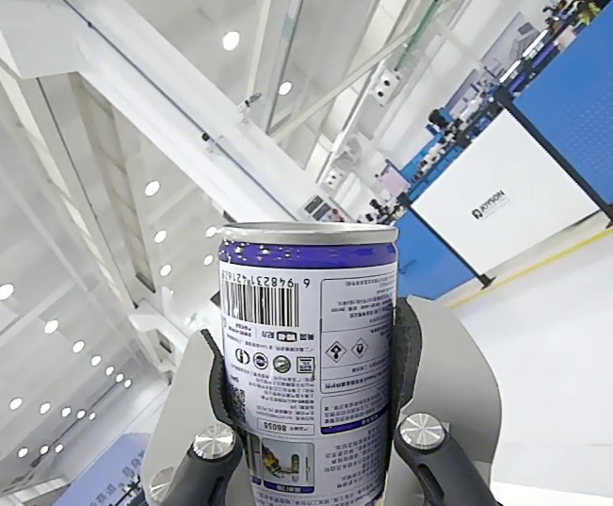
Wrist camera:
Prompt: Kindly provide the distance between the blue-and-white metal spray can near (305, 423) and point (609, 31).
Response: Just about 2.95 metres.

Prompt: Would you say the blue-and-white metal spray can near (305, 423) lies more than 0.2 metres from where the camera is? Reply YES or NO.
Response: NO

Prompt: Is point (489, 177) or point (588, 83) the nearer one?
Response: The closer one is point (588, 83).

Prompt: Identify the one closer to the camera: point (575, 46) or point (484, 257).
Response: Point (575, 46) is the nearer one.

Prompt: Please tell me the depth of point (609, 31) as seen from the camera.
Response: It's 2.34 metres away.

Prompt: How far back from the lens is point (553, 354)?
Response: Depth: 2.18 metres.

